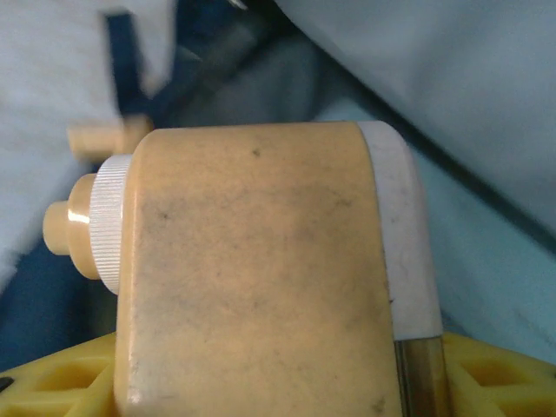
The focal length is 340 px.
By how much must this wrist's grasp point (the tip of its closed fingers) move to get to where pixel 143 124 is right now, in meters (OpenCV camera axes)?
(-0.050, -0.067, 0.031)

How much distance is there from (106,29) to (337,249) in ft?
1.068

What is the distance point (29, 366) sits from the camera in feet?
0.222

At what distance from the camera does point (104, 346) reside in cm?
7.6

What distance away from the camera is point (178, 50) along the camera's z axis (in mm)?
282

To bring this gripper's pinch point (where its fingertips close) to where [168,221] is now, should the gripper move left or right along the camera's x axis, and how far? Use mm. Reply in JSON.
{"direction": "left", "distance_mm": 22}

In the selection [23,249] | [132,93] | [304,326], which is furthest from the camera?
[132,93]

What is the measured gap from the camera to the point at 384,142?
0.242 ft

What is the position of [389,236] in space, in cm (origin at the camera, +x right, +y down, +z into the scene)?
(2.2, 0.5, 6.7)

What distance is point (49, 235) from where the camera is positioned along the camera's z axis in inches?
3.01

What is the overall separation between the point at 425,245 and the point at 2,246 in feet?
0.857

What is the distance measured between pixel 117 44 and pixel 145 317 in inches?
11.76

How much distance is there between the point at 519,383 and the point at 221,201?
69 mm

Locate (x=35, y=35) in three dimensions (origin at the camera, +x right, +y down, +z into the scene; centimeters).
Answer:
(-20.3, -14.8, 28.3)

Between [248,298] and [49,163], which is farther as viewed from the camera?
[49,163]

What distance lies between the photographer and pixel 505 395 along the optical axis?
0.191ft

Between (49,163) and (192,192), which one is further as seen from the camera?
(49,163)

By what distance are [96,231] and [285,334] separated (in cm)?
4.3

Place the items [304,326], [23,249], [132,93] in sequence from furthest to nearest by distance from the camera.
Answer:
[132,93], [23,249], [304,326]

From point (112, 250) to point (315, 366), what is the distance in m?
0.046

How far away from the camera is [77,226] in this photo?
7.2 centimetres

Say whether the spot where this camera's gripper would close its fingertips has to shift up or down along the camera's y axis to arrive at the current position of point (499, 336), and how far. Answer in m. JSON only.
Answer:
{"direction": "down", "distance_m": 0.033}

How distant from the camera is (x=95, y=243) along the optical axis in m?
0.070

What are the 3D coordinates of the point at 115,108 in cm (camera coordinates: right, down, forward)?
(-12.9, -8.2, 26.9)

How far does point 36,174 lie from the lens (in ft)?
0.793

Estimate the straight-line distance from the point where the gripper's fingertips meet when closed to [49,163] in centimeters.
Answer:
23.7

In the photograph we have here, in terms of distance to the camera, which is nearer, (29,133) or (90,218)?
(90,218)
